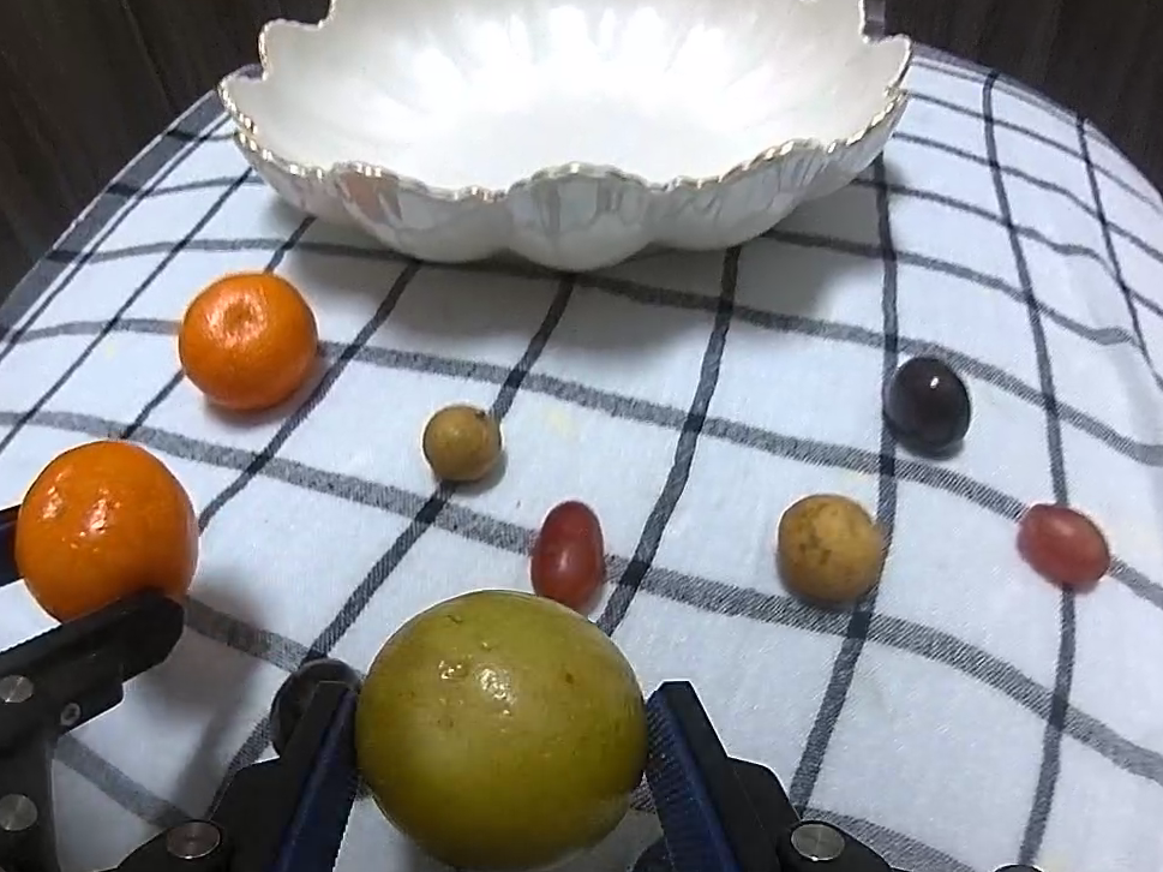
Please work out how wide the yellow-green round fruit at pixel column 502, row 715 is.
1) 8.4 centimeters
2) 4.2 centimeters
3) 32.3 centimeters
4) 16.4 centimeters
2) 4.2 centimeters
Measure how far the yellow-green round fruit at pixel column 502, row 715 and the blueberry at pixel column 928, row 406 are from each other.
1) 8.6 centimeters
2) 15.9 centimeters
3) 4.6 centimeters
2) 15.9 centimeters
Distance of the smaller mandarin at pixel column 249, row 335 from the lens?
1) 45.2 centimeters
2) 5.1 centimeters
3) 21.9 centimeters
4) 10.6 centimeters
3) 21.9 centimeters
